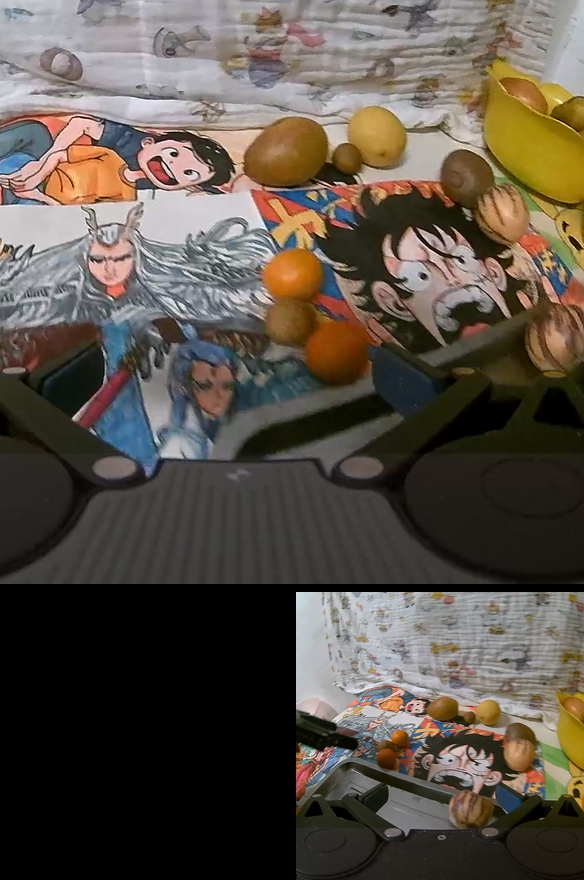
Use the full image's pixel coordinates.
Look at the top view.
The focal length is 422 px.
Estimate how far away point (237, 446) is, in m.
0.174
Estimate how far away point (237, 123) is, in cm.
38.0
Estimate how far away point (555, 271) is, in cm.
30.0
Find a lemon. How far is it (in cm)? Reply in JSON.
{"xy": [376, 135], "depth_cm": 35.9}
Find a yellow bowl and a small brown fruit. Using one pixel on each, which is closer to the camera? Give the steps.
Yellow bowl: pixel (541, 151), depth: about 34.9 cm
Small brown fruit: pixel (290, 321), depth: about 22.1 cm
Depths: 22.1 < 34.9
Answer: small brown fruit
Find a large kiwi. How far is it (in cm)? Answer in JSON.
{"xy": [286, 151], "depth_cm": 31.5}
